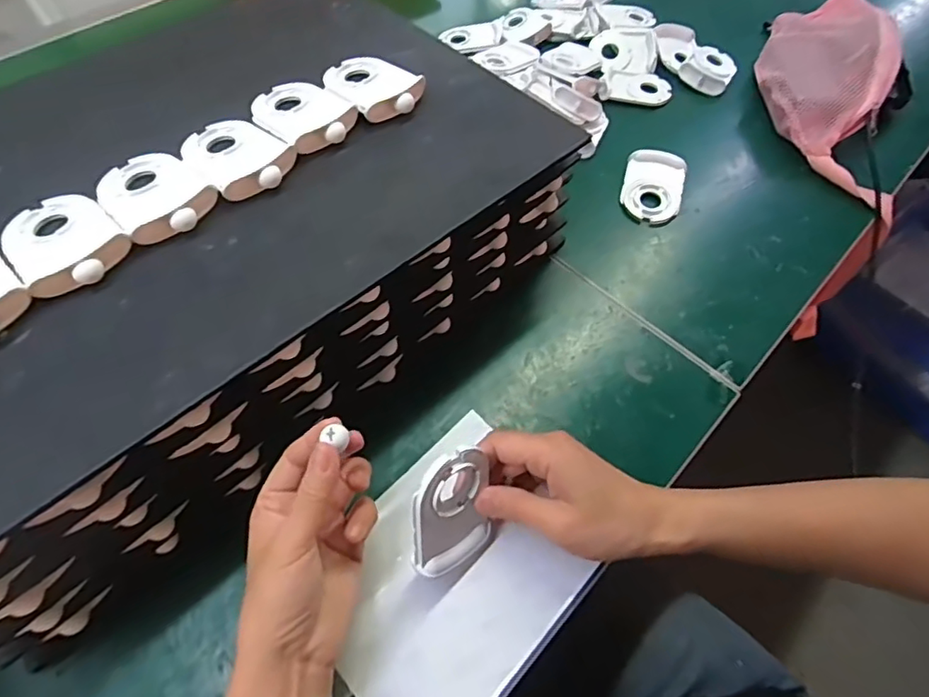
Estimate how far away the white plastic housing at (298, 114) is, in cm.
43.0
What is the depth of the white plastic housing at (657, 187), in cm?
58.4
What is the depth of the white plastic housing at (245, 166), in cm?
40.0
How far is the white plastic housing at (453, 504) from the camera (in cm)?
35.2
